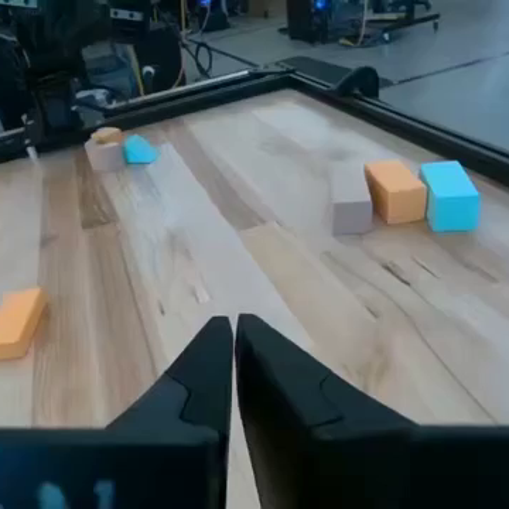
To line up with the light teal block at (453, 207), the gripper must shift right.
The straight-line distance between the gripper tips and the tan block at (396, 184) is 30.5 cm.
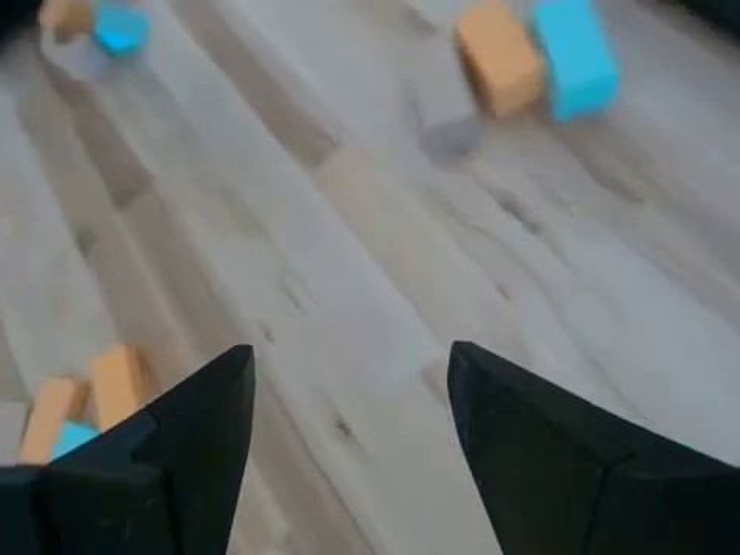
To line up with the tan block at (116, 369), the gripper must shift left.
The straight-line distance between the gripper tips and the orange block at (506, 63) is 24.6 cm.
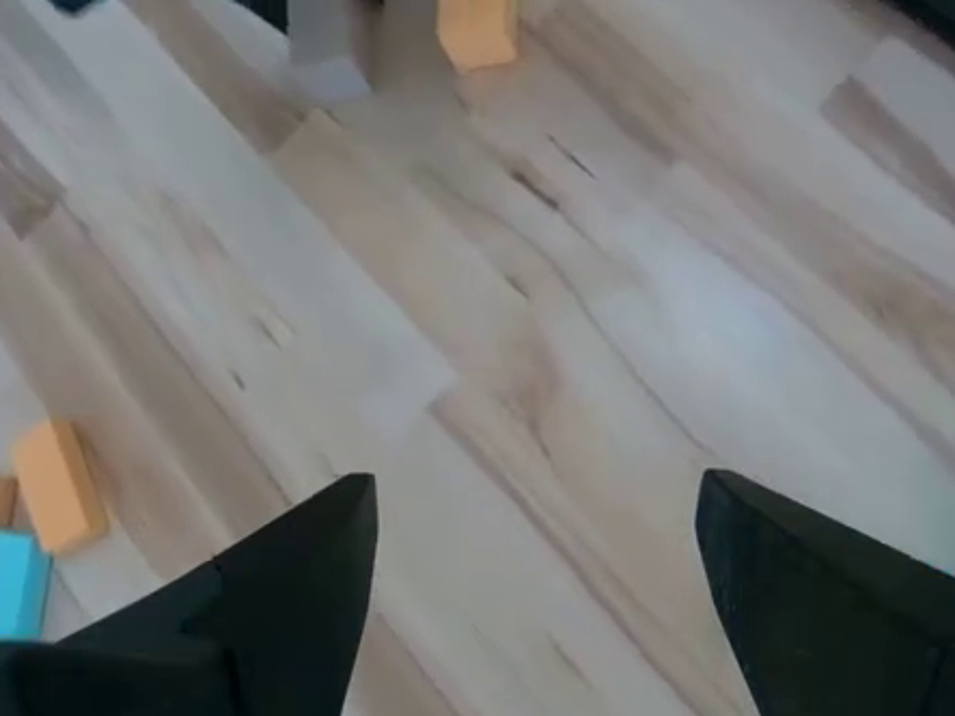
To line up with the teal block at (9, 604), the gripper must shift left.
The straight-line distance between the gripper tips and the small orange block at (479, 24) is 25.0 cm.
